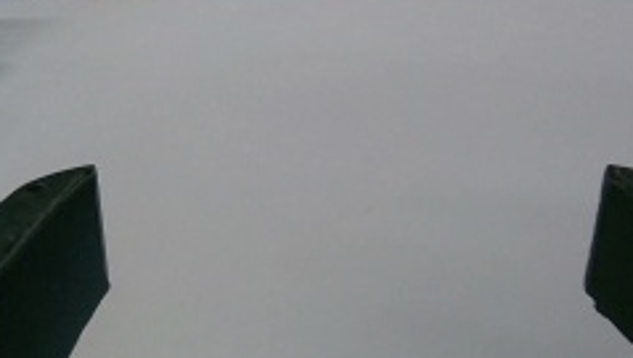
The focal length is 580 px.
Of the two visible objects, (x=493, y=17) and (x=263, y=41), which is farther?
(x=263, y=41)

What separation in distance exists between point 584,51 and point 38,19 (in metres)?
0.491

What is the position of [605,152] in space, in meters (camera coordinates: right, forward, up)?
(0.117, 0.237, 0.011)

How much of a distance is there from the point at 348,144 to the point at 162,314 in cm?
11.7

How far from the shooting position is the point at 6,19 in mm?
575

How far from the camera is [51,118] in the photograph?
0.392m

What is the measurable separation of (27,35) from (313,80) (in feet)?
1.118

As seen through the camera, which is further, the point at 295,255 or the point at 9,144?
the point at 9,144

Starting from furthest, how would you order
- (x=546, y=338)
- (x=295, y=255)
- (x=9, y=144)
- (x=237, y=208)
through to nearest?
(x=9, y=144) > (x=237, y=208) > (x=295, y=255) > (x=546, y=338)

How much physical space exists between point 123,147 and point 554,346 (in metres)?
0.254

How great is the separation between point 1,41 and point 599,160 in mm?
527

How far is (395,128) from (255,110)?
8.8 centimetres

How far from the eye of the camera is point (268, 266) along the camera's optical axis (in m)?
0.243

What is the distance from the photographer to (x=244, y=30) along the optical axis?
1.318 ft

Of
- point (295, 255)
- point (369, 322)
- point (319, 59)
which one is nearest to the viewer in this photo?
point (369, 322)

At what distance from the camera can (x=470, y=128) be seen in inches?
10.59

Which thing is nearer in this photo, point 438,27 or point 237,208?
point 237,208

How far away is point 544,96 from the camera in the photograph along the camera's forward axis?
0.269 m

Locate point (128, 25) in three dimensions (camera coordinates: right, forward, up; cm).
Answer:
(-15.7, 47.0, 12.9)

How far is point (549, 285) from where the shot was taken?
20.3 centimetres

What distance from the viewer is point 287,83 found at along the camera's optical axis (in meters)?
0.339

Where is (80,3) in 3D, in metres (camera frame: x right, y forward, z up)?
(-0.230, 0.545, 0.171)

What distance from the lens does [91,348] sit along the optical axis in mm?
238
